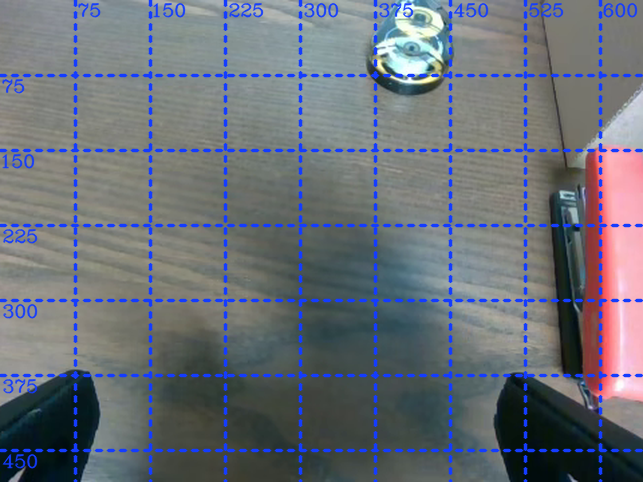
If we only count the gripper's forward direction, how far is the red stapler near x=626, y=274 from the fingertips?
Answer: 6.5 cm.
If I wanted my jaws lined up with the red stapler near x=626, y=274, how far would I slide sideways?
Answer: Right by 12.1 cm.
